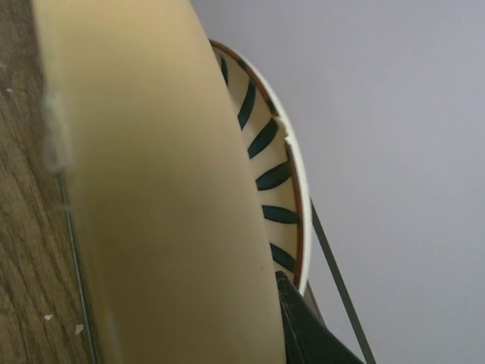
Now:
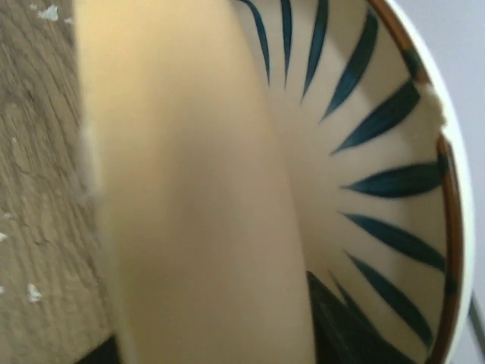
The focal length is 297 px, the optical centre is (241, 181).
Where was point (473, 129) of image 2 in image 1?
[338, 172]
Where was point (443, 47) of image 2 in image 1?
[313, 113]
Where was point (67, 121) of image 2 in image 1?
out of view
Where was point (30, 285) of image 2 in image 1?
out of view
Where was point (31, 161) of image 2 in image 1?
out of view
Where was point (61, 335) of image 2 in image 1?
out of view
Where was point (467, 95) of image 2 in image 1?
[332, 147]
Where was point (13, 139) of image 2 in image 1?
out of view
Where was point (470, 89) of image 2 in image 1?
[333, 143]
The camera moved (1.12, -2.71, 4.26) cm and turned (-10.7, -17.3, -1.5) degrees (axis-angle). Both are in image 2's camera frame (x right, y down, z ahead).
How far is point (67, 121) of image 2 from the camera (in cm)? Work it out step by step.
In image 1: out of view, so can't triangulate
Depth ≈ 20.5 cm
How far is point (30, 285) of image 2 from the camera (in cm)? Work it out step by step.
In image 1: out of view, so can't triangulate
Depth ≈ 17.0 cm
